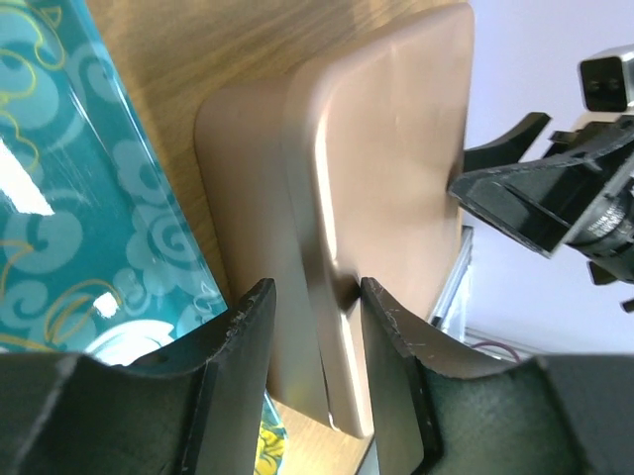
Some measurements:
camera depth of the spot at pixel column 320, row 393: 189 mm.
camera depth of the spot at pixel column 608, row 293: 665 mm.
camera depth of the spot at pixel column 588, row 152: 239 mm.
